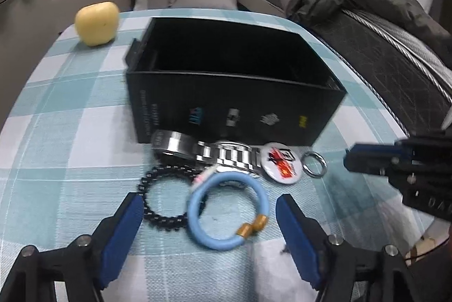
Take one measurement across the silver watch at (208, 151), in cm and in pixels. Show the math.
Actual size ≈ 8.5 cm
Endpoints: (151, 143), (260, 159)
Size in pixels = √((260 - 151)² + (159 - 143)²) = 110 px
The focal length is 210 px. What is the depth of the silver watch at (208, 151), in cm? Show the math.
Distance from the camera = focal length · actual size / size in pixels = 210 · 8.5 / 110 = 16.2 cm
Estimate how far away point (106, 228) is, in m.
0.08
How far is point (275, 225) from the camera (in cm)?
14.7
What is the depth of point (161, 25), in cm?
19.9
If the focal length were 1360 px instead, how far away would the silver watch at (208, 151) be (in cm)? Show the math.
Distance from the camera = focal length · actual size / size in pixels = 1360 · 8.5 / 110 = 105.1 cm
